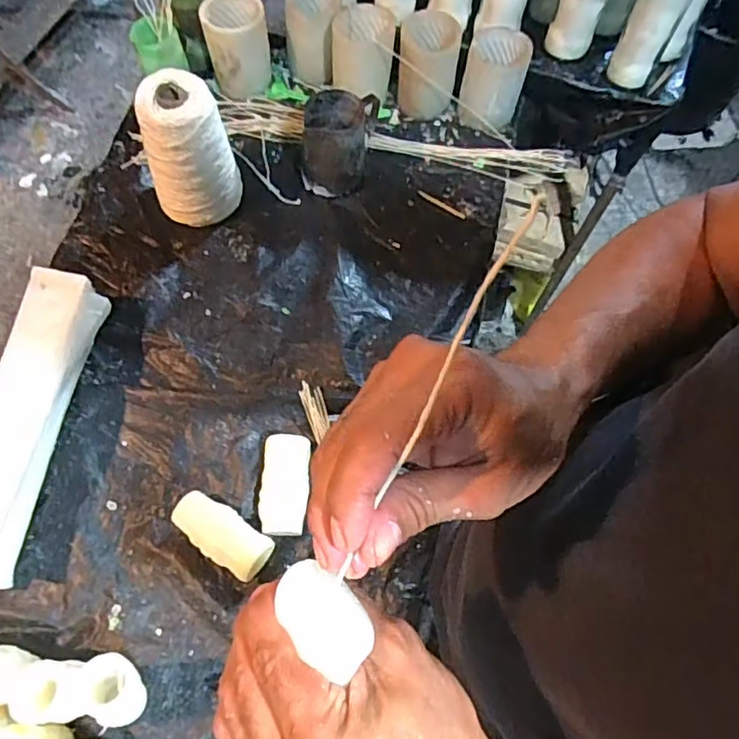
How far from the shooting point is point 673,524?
246 millimetres

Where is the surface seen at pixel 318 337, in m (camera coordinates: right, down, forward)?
(-0.069, -0.041, 0.794)

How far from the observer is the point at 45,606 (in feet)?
2.126

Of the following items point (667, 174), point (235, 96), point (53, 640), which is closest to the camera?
point (53, 640)

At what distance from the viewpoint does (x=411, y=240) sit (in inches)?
34.06

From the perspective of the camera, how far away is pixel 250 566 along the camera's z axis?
65.1 centimetres

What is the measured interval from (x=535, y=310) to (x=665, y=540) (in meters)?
1.385

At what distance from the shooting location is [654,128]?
0.951 metres

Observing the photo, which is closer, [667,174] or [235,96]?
[235,96]

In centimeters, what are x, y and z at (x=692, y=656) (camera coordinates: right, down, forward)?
(12.3, 11.0, 21.6)

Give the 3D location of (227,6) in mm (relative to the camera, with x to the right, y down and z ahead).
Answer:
(-211, -535, 906)

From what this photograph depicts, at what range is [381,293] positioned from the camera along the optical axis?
0.828 meters

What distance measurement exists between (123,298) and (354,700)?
0.723 meters

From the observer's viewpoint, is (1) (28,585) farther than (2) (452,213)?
No

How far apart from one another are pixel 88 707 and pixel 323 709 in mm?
459

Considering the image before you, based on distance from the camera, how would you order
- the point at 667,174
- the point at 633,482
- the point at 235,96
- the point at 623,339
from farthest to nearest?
the point at 667,174, the point at 235,96, the point at 623,339, the point at 633,482

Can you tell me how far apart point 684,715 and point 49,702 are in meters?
0.557

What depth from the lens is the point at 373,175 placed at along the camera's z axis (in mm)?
908

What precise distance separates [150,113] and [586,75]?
64.2 centimetres

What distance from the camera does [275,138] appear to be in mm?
946

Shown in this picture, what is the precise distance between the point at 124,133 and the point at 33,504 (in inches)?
23.27

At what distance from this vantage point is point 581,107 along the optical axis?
97.3 centimetres

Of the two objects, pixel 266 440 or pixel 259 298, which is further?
pixel 259 298
